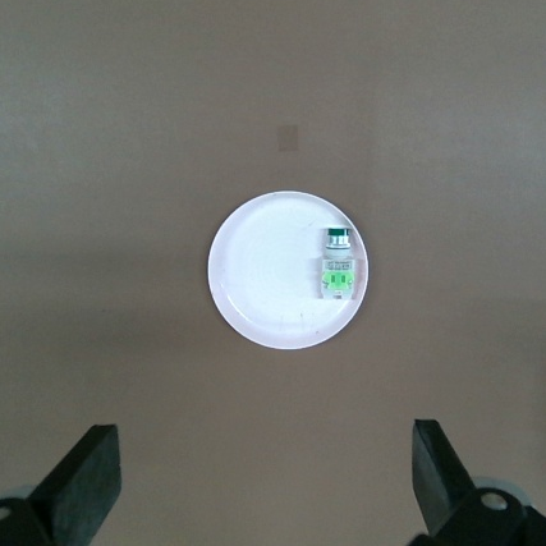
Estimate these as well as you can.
side-to-side offset of the plate @ (266,278) from fingertips
Measure in mm.
Answer: My estimate is 31 mm to the left.
side-to-side offset of the switch @ (338,269) from fingertips
Measure in mm.
Answer: My estimate is 52 mm to the right.
Estimate how much forward motion is left before the fingertips draw even with the switch @ (338,269). Measure in mm.
Answer: The switch @ (338,269): 395 mm.
The plate @ (266,278) — depth, in mm?
Answer: It's 586 mm away.
